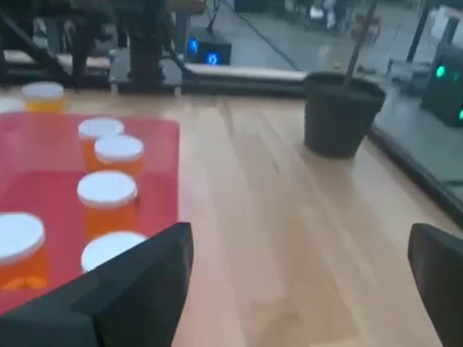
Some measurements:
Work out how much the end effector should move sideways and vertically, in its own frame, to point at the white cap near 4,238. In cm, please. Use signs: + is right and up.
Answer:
[-17.9, -6.1]
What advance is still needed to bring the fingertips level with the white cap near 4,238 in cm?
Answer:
12.0
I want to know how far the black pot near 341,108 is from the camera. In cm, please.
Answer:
50.9
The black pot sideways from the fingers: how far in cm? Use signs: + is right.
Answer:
+9.2
